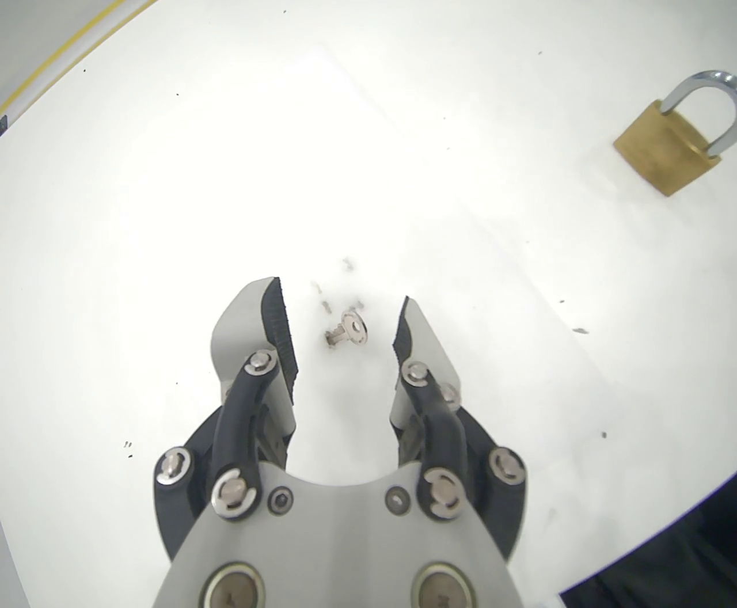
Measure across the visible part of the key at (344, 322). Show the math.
True size ≈ 1.7 cm
Edge pixels: (343, 311), (346, 341)
Size in pixels = √((346 − 343)² + (341 − 311)²) = 30 px
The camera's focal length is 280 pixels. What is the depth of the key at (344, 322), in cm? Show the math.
Depth = focal length × true size ÷ size in pixels = 280 × 1.7 ÷ 30 = 15.9 cm
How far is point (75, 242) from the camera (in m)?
0.214
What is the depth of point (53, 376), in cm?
19.5
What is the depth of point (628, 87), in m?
0.158
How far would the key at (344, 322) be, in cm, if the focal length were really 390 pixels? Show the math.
Depth = focal length × true size ÷ size in pixels = 390 × 1.7 ÷ 30 = 22.1 cm
